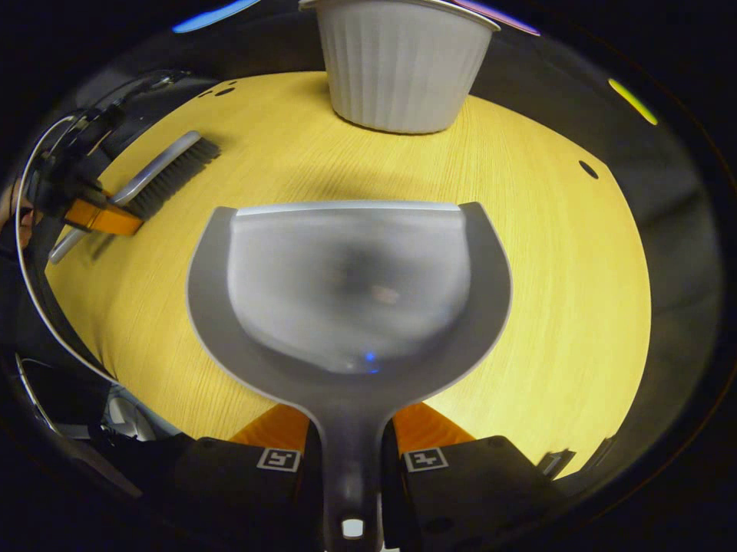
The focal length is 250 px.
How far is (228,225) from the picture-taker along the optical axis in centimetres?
15.7

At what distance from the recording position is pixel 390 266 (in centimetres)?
16.8

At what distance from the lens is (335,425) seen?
93 millimetres

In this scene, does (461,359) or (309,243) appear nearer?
(461,359)

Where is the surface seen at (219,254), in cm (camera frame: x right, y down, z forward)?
(-10.3, -1.8, 14.7)

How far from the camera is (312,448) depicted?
0.234 ft

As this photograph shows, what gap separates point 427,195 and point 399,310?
0.139m

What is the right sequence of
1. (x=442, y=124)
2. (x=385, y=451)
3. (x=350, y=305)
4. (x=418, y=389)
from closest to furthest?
(x=385, y=451), (x=418, y=389), (x=350, y=305), (x=442, y=124)

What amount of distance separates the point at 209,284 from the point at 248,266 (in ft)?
0.111

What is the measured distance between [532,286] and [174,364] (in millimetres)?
333

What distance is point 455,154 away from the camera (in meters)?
0.255

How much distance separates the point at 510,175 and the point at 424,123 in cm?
12.9

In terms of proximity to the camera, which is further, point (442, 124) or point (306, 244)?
point (442, 124)

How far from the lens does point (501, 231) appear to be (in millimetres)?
213

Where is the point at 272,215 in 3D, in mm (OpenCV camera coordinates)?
(-69, -51, 163)

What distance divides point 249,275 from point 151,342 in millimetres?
140

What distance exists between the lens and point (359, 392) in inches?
4.72

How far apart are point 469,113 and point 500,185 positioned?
0.203 meters

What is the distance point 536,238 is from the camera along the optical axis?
21.4cm

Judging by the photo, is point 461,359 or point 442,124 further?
point 442,124

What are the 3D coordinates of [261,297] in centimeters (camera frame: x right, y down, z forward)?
(-7.2, 1.7, 15.3)

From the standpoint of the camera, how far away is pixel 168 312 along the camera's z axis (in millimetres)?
169

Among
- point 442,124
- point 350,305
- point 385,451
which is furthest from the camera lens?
point 442,124
